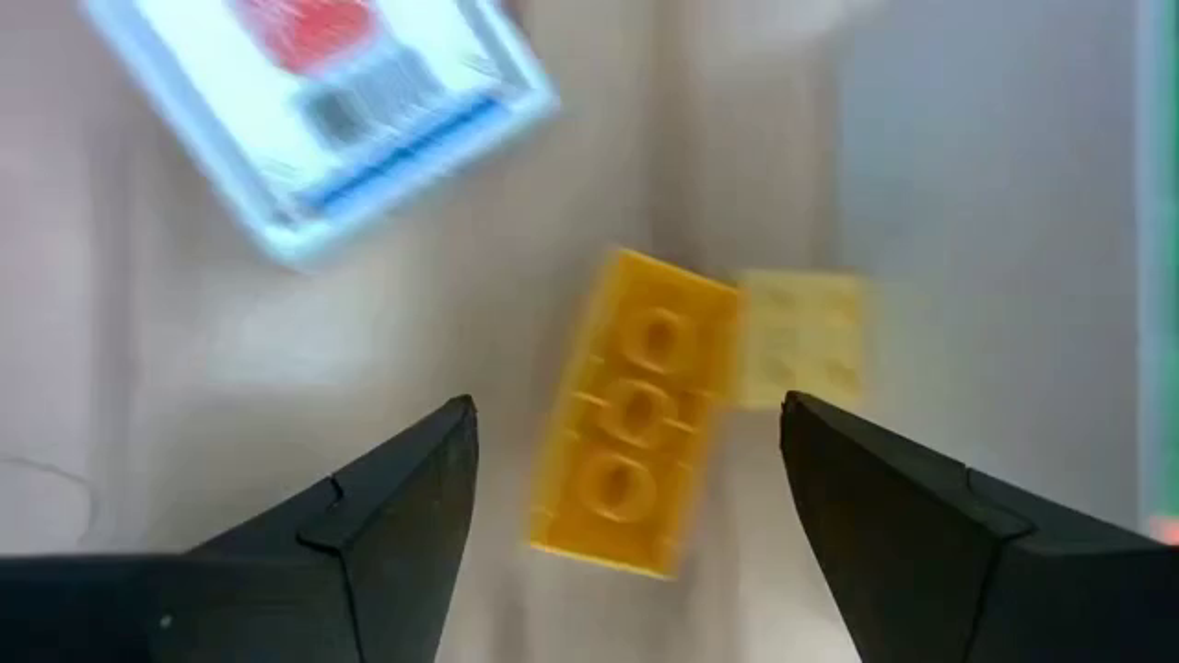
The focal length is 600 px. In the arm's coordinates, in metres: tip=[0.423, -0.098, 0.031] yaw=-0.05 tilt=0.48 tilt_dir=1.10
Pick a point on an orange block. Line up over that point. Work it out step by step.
Orange block: pixel (629, 413)
Spot straight below the gripper: (622, 426)
Error right in the image ~ 0.002 m
Error up in the image ~ 0.002 m
Image right, in the arm's axes = (cos(yaw), sin(yaw)) = (cos(-0.05), sin(-0.05)) = (0.999, -0.050)
Image up, in the arm's axes = (-sin(yaw), cos(yaw)) = (0.050, 0.999)
Move = error right * image right + error up * image up = 0.002 * (0.999, -0.050) + 0.002 * (0.050, 0.999) = (0.002, 0.002) m
Target = tip + move = (0.423, -0.098) + (0.002, 0.002) = (0.425, -0.096) m
Distance to move = sqrt(0.002**2 + 0.002**2) = 0.003 m
Lined up before the move (within 0.02 m)? 0.003 < 0.02, so yes
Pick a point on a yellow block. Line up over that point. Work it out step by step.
Yellow block: pixel (804, 336)
Spot straight below the gripper: (622, 426)
Error right in the image ~ 0.044 m
Error up in the image ~ 0.019 m
Image right, in the arm's axes = (cos(yaw), sin(yaw)) = (cos(-0.05), sin(-0.05)) = (0.999, -0.050)
Image up, in the arm's axes = (-sin(yaw), cos(yaw)) = (0.050, 0.999)
Move = error right * image right + error up * image up = 0.044 * (0.999, -0.050) + 0.019 * (0.050, 0.999) = (0.045, 0.017) m
Target = tip + move = (0.423, -0.098) + (0.045, 0.017) = (0.468, -0.081) m
Distance to move = sqrt(0.045**2 + 0.017**2) = 0.048 m
Lined up before the move (within 0.02 m)? 0.048 >= 0.02, so no
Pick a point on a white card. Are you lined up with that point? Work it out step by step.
White card: pixel (317, 113)
Spot straight below the gripper: (622, 426)
Error right in the image ~ -0.060 m
Error up in the image ~ 0.059 m
Image right, in the arm's axes = (cos(yaw), sin(yaw)) = (cos(-0.05), sin(-0.05)) = (0.999, -0.050)
Image up, in the arm's axes = (-sin(yaw), cos(yaw)) = (0.050, 0.999)
Move = error right * image right + error up * image up = -0.060 * (0.999, -0.050) + 0.059 * (0.050, 0.999) = (-0.057, 0.062) m
Target = tip + move = (0.423, -0.098) + (-0.057, 0.062) = (0.366, -0.036) m
Distance to move = sqrt((-0.057)**2 + 0.062**2) = 0.084 m
Lined up (within 0.02 m)? 0.084 >= 0.02, so no
